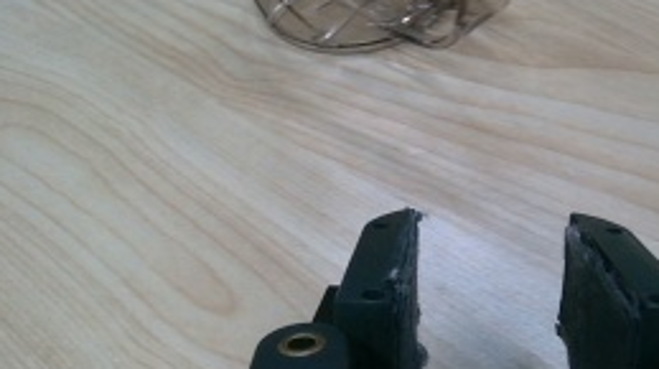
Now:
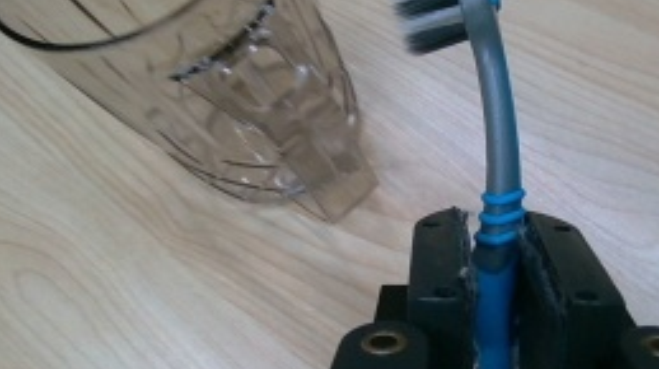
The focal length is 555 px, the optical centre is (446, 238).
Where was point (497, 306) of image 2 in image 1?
moved
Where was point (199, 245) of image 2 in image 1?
[260, 93]
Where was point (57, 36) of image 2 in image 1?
out of view
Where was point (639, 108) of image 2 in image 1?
out of view
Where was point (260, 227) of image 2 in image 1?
[341, 75]
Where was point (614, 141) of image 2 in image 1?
out of view
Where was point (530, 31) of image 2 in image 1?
out of view
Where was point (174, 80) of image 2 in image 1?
out of view
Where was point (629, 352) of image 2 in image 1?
on the gripper
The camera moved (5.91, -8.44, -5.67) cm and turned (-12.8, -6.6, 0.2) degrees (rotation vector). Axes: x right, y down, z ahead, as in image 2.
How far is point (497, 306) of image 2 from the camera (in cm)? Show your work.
Same point in image 1: it moved, so can't triangulate
Estimated depth ≈ 9.6 cm
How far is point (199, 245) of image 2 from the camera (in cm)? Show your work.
Same point in image 1: (260, 93)
Lens distortion: small
With the camera's turn undone = (260, 93) rotated by (12.8, 6.6, -0.2) degrees = (315, -42)
Disparity in y = -42 − 245 = -287 px
Pixels from centre = -42 − 238 = -280 px
Depth = (focal length × move down − pixels from centre × move ahead) / disparity = (555 × (-8.44) − (-280) × (-5.67)) / (-287) = (-4684.2 − 1587.6) / (-287) = -6271.8 / (-287) = 21.9 cm
